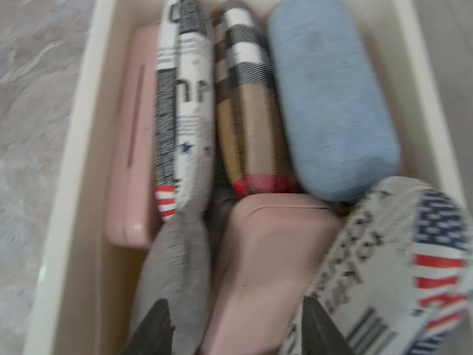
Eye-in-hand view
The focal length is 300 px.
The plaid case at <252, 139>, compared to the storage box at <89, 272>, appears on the right side in the image.
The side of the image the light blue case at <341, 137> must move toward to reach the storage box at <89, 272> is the left.
